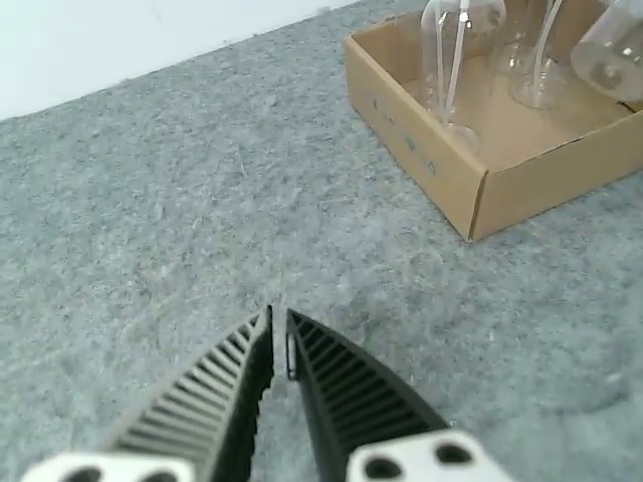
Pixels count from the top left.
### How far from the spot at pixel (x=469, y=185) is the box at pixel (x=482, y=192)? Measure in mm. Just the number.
8

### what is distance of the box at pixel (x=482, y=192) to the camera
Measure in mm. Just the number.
211

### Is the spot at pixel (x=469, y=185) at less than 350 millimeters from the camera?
yes

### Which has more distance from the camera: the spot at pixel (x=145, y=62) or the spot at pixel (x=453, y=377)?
spot at pixel (x=145, y=62)

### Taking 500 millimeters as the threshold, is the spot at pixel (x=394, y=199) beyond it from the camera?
no

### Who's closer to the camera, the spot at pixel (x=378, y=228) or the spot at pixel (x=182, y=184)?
spot at pixel (x=378, y=228)

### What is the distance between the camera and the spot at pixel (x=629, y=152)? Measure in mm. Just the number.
233

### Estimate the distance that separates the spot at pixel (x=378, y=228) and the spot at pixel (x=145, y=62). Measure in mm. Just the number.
311

